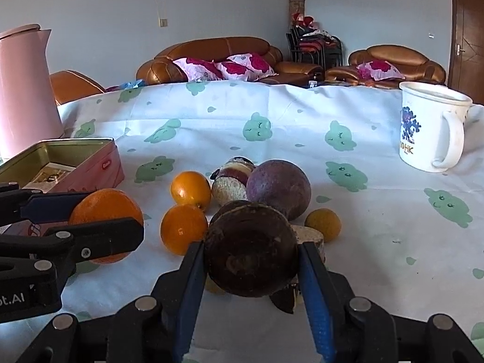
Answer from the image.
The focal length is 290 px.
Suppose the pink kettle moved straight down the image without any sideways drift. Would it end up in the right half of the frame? No.
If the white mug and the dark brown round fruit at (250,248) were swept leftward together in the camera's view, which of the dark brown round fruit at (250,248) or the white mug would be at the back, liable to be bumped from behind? The white mug.
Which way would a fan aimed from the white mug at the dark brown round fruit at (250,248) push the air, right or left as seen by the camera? Left.
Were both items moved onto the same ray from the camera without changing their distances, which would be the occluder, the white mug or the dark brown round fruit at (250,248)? The dark brown round fruit.
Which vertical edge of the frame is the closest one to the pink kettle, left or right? Left.
